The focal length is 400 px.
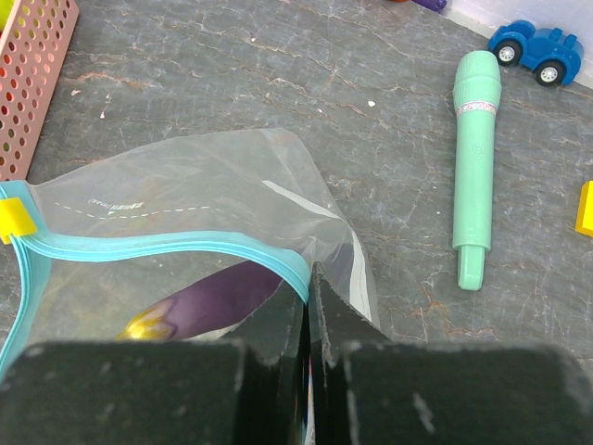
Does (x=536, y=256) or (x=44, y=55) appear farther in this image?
(x=44, y=55)

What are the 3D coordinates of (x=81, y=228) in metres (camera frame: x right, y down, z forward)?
(-0.204, 0.006, 0.386)

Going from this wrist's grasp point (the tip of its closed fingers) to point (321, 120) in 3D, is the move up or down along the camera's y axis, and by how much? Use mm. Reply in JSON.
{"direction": "up", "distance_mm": 123}

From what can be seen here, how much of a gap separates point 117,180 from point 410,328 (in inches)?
12.45

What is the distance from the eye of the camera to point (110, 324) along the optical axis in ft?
1.170

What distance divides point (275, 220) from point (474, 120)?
210 mm

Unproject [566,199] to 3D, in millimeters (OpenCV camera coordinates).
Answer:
(260, -22, 374)

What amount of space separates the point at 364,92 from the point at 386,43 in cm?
7.2

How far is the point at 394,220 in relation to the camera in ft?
1.236

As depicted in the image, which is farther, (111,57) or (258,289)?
(111,57)

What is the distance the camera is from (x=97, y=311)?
361 mm

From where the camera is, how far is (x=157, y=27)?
473mm

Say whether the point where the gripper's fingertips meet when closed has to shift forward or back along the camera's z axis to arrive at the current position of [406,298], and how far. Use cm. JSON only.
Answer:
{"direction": "forward", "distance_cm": 20.3}

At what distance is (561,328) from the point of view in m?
0.335

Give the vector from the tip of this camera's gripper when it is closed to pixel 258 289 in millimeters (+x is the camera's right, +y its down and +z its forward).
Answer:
(-29, 27, 115)

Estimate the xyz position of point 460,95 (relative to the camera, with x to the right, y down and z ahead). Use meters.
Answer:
(0.161, -0.125, 0.385)

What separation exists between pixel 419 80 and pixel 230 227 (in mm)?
256

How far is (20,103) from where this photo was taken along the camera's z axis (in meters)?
0.400

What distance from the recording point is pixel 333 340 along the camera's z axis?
77mm

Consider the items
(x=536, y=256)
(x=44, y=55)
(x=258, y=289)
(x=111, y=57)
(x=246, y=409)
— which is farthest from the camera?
(x=111, y=57)

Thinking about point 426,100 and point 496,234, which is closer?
point 496,234

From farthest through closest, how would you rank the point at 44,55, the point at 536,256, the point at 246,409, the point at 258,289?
the point at 44,55 > the point at 536,256 > the point at 258,289 > the point at 246,409

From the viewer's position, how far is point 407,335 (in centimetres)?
34.2

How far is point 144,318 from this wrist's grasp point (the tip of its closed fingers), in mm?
135

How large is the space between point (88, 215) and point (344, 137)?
0.263m

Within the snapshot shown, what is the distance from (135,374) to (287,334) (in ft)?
0.170

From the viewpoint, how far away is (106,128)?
0.430 metres
